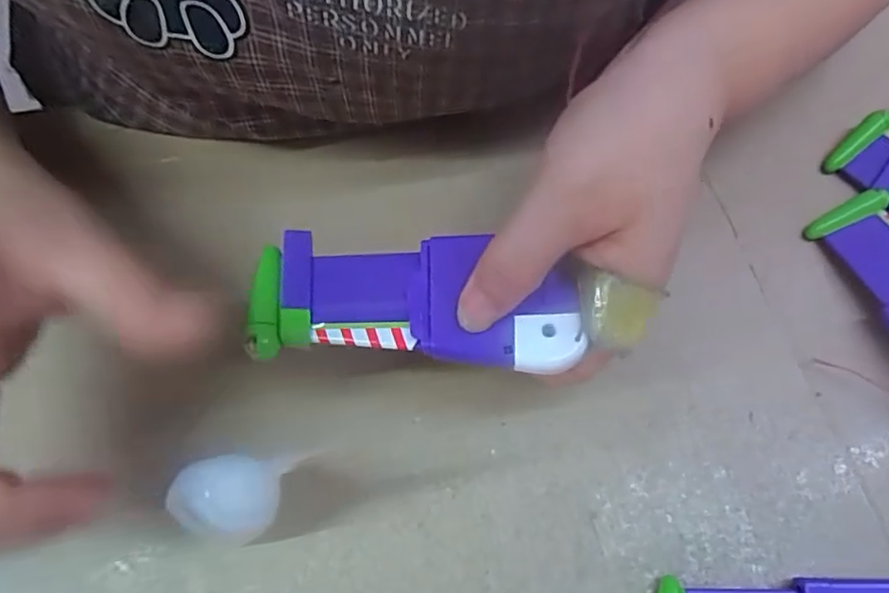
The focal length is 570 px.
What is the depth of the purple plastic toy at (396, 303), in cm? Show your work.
Edge pixels: (249, 289), (580, 309)
Physical span ≈ 12.1 cm
Span in pixels = √((580 - 249)² + (309 - 289)²) = 332 px
Distance from the camera = focal length × physical span / span in pixels = 570 × 12.1 / 332 = 20.8 cm
